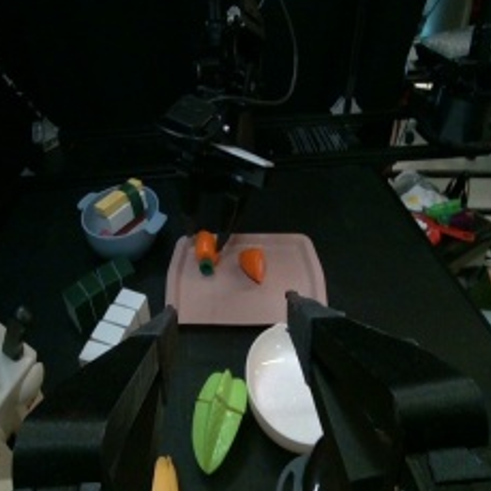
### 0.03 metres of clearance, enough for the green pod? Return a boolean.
false

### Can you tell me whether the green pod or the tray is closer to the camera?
the green pod

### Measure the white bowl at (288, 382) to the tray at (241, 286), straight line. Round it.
0.14 metres

